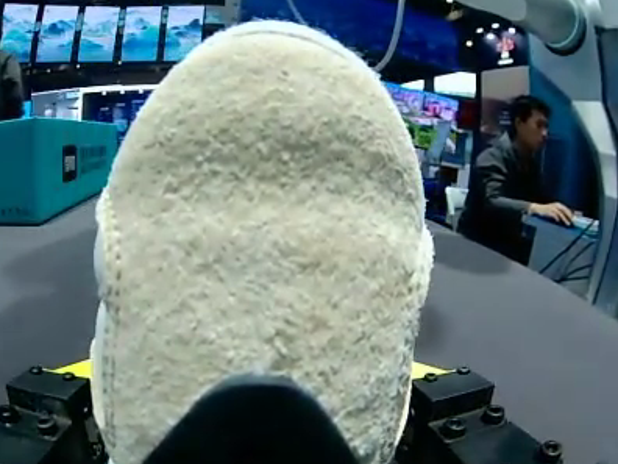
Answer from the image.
How much farther pixel 191,3 is than pixel 497,189 from the camera: 2.83 metres.
From the viewpoint of this photo, pixel 209,11 is 4.24 metres away.
distance from pixel 333,321 to pixel 209,11 is roughly 5.68 metres
In the depth comparison of pixel 333,321 and pixel 42,47, the closer one is pixel 333,321.
